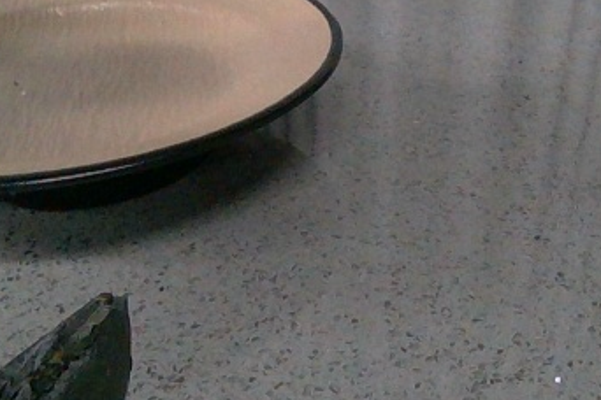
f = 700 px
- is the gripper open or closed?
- can't tell from this view
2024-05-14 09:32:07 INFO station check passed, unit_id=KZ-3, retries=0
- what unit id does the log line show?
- KZ-3
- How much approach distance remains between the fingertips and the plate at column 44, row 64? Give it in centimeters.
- 24.7 cm
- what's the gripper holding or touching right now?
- nothing that i can see
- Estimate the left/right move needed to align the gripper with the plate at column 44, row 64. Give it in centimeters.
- Left: 15.7 cm
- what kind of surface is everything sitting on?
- it's a grey, speckled surface that looks like a countertop.
